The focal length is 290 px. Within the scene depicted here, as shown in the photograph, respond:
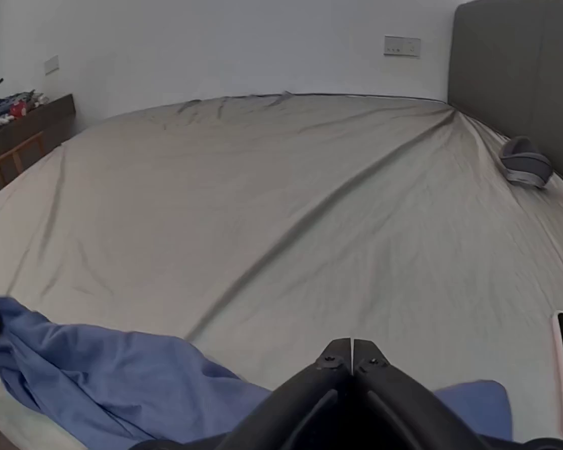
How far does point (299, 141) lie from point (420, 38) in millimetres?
959

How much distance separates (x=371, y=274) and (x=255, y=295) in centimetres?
13.8

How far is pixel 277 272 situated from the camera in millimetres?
350

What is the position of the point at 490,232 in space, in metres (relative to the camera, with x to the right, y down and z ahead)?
(0.307, 0.012, 0.346)

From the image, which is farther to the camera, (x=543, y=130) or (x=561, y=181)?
(x=543, y=130)

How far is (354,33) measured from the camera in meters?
1.13

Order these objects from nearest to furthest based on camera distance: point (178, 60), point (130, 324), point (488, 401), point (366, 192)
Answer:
point (488, 401), point (130, 324), point (366, 192), point (178, 60)

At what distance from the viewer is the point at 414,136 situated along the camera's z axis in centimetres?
69.6

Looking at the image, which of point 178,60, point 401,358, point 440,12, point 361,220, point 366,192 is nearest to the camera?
point 401,358

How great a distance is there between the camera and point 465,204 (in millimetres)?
413

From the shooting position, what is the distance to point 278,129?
2.750ft

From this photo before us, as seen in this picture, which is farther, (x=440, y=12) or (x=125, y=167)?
(x=440, y=12)

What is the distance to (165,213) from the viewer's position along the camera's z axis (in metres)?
0.50

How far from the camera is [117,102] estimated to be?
1502 millimetres

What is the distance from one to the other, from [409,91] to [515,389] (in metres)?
1.41

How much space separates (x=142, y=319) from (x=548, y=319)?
470 mm

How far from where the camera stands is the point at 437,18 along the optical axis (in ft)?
3.24

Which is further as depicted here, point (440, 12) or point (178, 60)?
point (178, 60)

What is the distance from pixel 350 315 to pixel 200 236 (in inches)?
10.11

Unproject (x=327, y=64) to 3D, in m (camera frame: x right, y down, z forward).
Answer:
(0.187, -0.777, 1.239)

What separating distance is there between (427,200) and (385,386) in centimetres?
43.5

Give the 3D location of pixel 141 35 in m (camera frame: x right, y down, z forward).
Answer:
(-0.832, -1.000, 1.256)

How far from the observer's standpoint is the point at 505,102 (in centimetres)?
64.8
